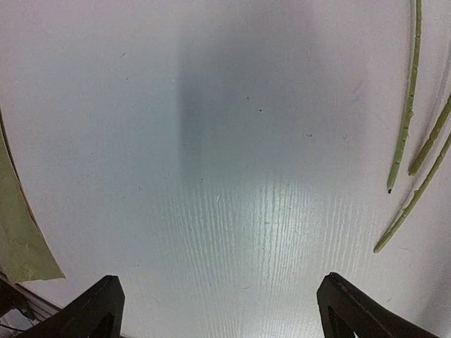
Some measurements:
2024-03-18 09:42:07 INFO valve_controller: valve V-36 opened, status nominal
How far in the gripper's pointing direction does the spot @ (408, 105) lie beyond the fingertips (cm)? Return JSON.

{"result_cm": 9.1}

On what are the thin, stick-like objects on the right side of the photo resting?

They are resting on a pale, whitish surface.

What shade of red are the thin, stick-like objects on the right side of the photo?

They are green, not red.

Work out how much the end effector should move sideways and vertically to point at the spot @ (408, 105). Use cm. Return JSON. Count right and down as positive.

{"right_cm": 14.4, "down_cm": -6.7}

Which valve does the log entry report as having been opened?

Valve V-36

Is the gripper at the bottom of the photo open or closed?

It is open.

